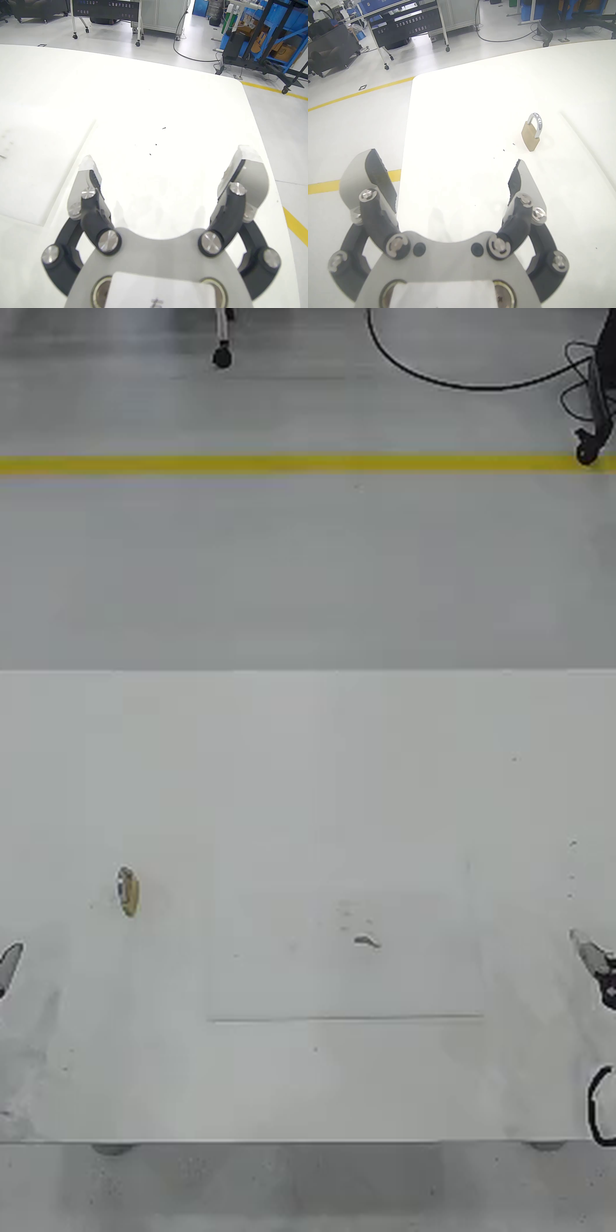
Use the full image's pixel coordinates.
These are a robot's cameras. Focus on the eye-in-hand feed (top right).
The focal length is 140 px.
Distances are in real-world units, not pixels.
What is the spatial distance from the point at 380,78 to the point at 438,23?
1.284 m

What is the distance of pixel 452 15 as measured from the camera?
2425 mm

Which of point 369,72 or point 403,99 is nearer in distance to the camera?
point 403,99

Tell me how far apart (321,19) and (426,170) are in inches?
150.22

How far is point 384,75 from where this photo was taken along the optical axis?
215.2cm

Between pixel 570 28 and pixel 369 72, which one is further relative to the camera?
pixel 369 72

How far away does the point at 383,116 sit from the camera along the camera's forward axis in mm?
1542

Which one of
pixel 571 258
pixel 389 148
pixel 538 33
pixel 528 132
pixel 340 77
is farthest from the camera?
pixel 340 77

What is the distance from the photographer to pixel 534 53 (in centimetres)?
44.8

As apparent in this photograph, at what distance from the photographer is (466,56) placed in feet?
6.779

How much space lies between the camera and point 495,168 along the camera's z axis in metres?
0.252

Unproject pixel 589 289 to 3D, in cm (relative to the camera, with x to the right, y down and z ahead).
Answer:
(15.5, 16.3, 15.5)

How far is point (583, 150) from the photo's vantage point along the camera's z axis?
245mm

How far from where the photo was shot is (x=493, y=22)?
274.5cm

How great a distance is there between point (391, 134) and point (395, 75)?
1.320 metres

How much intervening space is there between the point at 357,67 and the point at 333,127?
177.1cm

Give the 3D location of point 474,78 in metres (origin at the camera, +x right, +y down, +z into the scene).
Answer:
(0.038, -0.225, 0.416)

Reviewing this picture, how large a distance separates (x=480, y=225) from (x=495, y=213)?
0.028m

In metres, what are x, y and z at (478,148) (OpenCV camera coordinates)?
(0.033, -0.011, 0.279)

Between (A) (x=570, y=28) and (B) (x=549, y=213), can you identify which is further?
(A) (x=570, y=28)

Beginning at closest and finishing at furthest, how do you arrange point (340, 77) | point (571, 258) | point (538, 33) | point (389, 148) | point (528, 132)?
point (571, 258) < point (528, 132) < point (389, 148) < point (538, 33) < point (340, 77)

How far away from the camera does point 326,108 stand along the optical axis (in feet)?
6.165

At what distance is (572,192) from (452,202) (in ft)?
0.606
